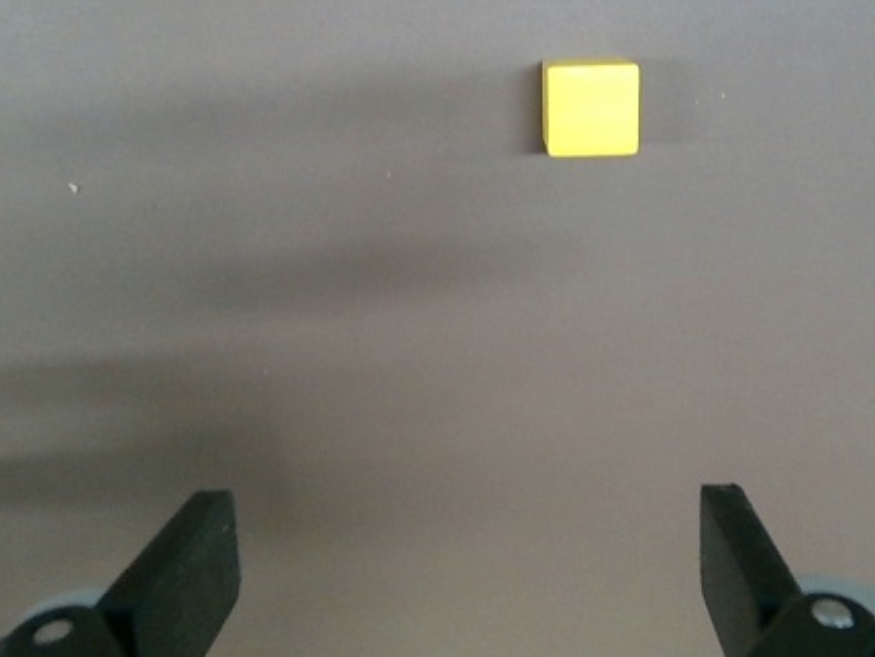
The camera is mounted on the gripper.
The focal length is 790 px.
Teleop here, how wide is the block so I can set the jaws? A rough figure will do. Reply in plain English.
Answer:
From the image, the width of the block is estimated at 5 centimetres.
